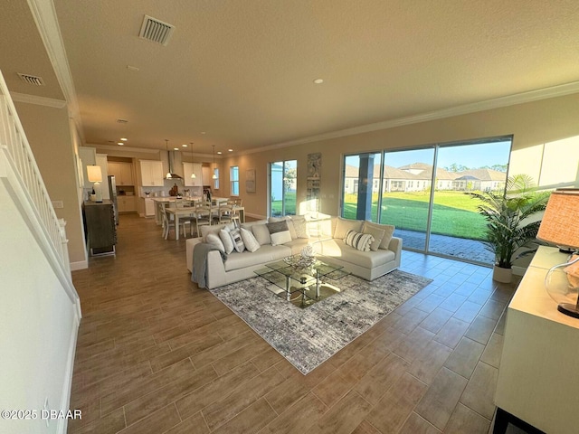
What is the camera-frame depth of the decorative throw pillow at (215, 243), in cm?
353.3
